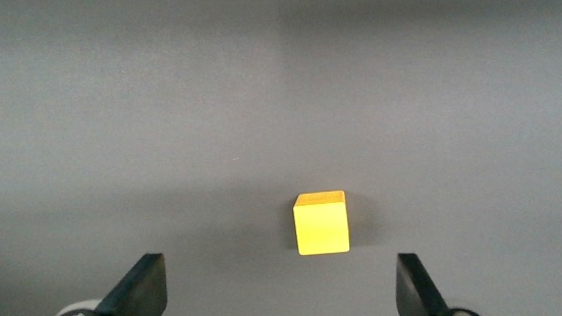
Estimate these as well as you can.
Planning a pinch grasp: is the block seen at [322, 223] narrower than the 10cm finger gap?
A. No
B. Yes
B
